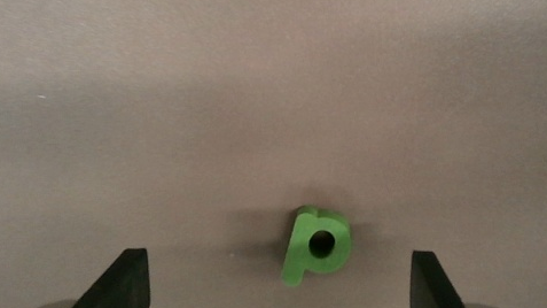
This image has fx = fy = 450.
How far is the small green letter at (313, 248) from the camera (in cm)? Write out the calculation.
Real size ≈ 2.4 cm
Edge pixels: (289, 242), (347, 258)
Size in the image = √((347 - 289)² + (258 - 242)²) = 60 px
Distance = focal length × real size / size in the image = 450 × 2.4 / 60 = 18.0 cm
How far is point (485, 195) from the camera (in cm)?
17.6
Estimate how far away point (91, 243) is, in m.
0.184
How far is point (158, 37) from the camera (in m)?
0.170
